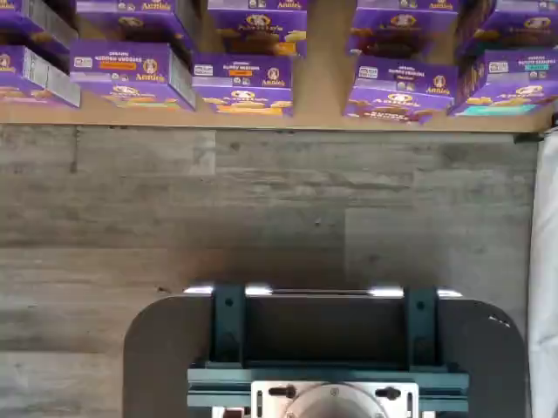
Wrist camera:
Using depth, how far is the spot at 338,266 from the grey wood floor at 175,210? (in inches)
Estimated: 12.9 in.
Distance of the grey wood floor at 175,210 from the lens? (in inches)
The depth is 39.4 in.
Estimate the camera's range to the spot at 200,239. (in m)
I'd say 1.000 m.
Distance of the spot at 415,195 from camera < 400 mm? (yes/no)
no
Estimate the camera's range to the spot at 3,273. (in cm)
101.3 cm.
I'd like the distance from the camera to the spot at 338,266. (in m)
Close to 0.992 m.
